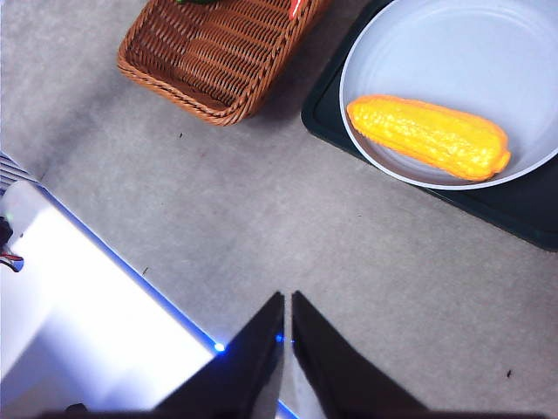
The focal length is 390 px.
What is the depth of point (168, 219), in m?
0.433
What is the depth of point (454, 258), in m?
0.319
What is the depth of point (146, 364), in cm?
38.8
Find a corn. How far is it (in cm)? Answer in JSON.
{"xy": [429, 135], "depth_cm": 31.1}
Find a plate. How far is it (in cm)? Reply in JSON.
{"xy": [453, 52], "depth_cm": 36.0}
